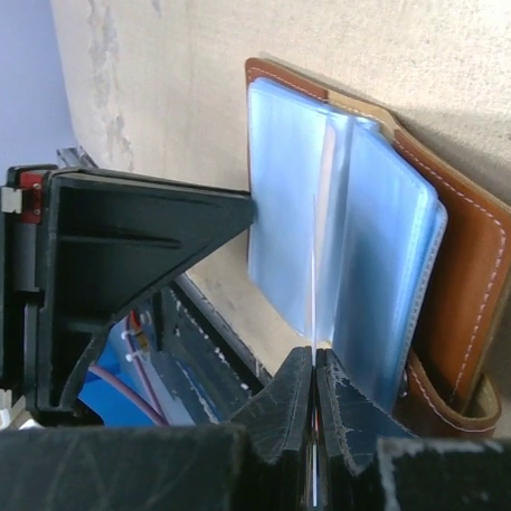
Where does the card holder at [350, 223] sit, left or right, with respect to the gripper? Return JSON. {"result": "right"}
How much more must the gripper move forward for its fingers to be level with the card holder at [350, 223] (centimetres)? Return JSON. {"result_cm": 4.0}
